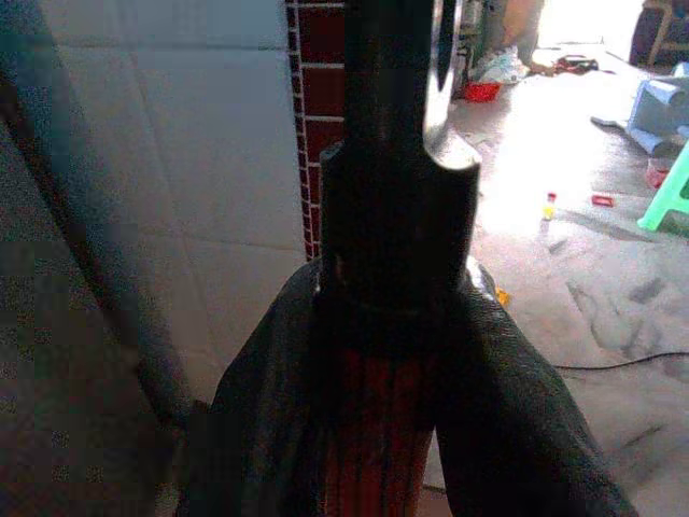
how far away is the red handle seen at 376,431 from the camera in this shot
7.9 cm
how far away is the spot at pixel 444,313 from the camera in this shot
6.9 cm
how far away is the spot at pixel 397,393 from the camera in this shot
7.4 cm
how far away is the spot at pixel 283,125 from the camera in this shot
45.6 cm
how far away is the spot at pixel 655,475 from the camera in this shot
80.9 cm
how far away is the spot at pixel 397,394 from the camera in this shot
7.4 cm
